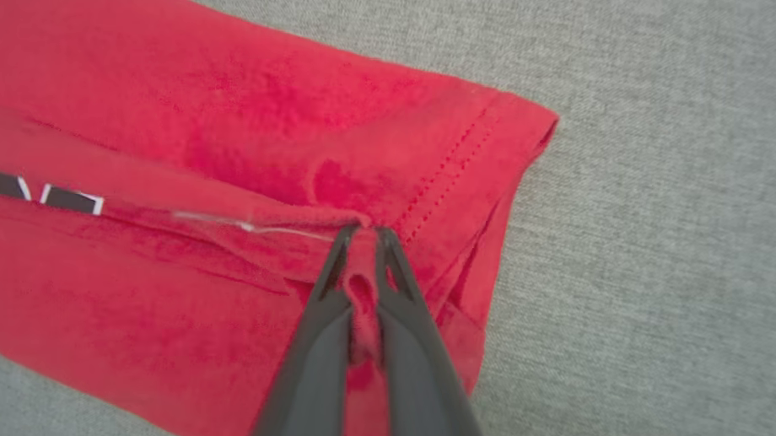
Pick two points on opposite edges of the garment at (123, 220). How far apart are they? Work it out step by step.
Physical size ≈ 15.2 cm
Edge pixels: (75, 387), (187, 0)
Size in pixels = sqrt((187 - 75)^2 + (387 - 0)^2) = 403 px
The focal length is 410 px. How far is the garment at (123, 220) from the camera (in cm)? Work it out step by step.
Distance = focal length * physical size / size in pixels = 410 * 15.2 / 403 = 15.5 cm
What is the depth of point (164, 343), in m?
0.145
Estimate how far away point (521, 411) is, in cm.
12.4
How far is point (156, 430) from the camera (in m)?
0.150
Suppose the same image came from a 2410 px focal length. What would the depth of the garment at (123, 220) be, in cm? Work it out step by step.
Distance = focal length * physical size / size in pixels = 2410 * 15.2 / 403 = 90.9 cm
